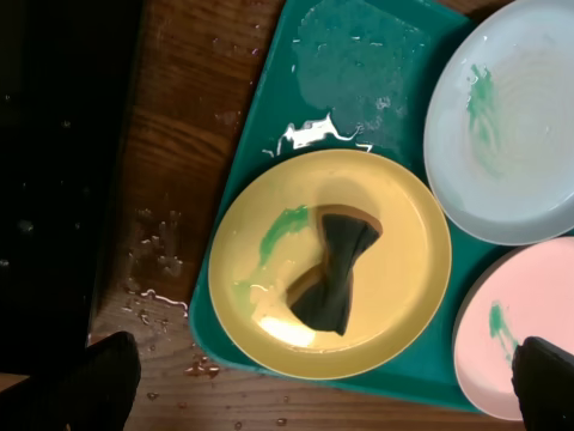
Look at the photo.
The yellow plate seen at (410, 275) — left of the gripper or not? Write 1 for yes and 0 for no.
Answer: 0
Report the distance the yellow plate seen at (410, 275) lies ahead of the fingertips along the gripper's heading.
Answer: About 200 millimeters
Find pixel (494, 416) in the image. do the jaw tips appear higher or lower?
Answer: Higher
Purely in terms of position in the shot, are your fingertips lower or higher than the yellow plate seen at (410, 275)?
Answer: Lower
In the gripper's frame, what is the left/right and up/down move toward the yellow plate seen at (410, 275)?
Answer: 70 millimeters to the right, then 116 millimeters down
